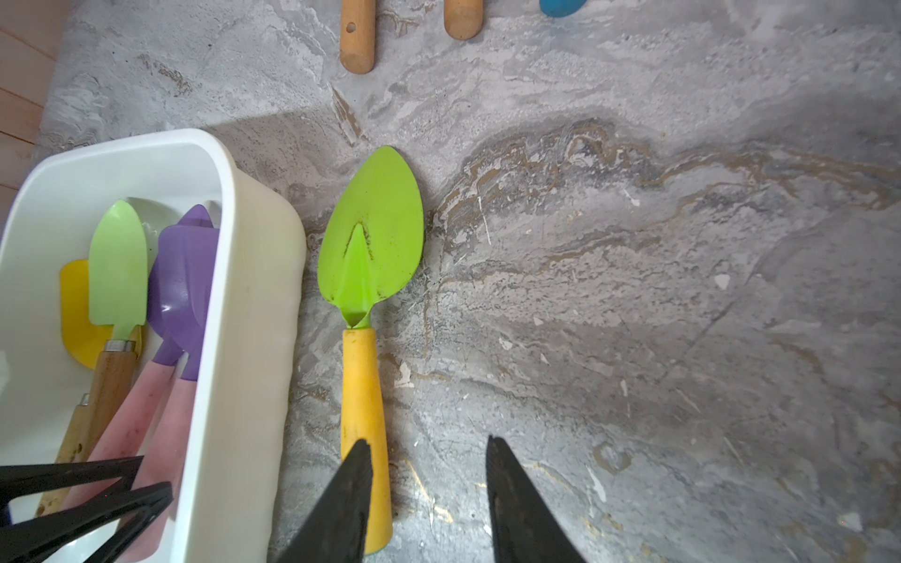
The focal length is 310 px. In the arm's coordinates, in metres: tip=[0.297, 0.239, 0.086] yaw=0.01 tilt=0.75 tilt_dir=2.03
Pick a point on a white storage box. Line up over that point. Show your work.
White storage box: at (243, 292)
Where the gripper would land: (488, 411)
Error right in the image ≈ -0.102 m
Error up in the image ≈ 0.054 m
Image right, in the arm's axes = (cos(yaw), sin(yaw)) = (cos(0.01), sin(0.01)) = (1.000, 0.010)
Image up, in the arm's axes = (-sin(yaw), cos(yaw)) = (-0.010, 1.000)
Move = error right × image right + error up × image up = -0.102 × (1.000, 0.010) + 0.054 × (-0.010, 1.000) = (-0.103, 0.053) m
Target = tip + move = (0.297, 0.239) + (-0.103, 0.053) = (0.194, 0.292) m
Distance to move = √((-0.103)² + 0.053²) = 0.116 m
Lined up to begin with (within 0.02 m)? 0.116 ≥ 0.02, so no
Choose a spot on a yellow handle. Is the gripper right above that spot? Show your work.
Yellow handle: at (362, 399)
Where the gripper would land: (488, 411)
Error right in the image ≈ -0.057 m
Error up in the image ≈ 0.007 m
Image right, in the arm's axes = (cos(yaw), sin(yaw)) = (cos(0.01), sin(0.01)) = (1.000, 0.010)
Image up, in the arm's axes = (-sin(yaw), cos(yaw)) = (-0.010, 1.000)
Move = error right × image right + error up × image up = -0.057 × (1.000, 0.010) + 0.007 × (-0.010, 1.000) = (-0.057, 0.006) m
Target = tip + move = (0.297, 0.239) + (-0.057, 0.006) = (0.240, 0.245) m
Distance to move = √((-0.057)² + 0.006²) = 0.057 m
Lined up (within 0.02 m)? 0.057 ≥ 0.02, so no
